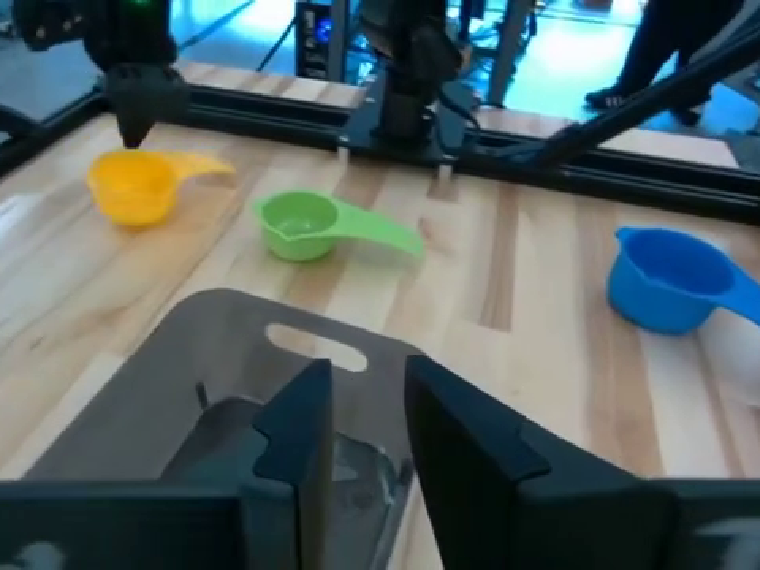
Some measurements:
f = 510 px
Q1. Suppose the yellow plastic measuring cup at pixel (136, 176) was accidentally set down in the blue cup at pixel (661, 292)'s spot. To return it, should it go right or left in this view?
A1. Left.

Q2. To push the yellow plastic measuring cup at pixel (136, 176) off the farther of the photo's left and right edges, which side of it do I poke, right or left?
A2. Left.

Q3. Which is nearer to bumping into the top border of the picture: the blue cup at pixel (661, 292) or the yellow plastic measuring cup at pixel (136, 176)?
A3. The yellow plastic measuring cup.

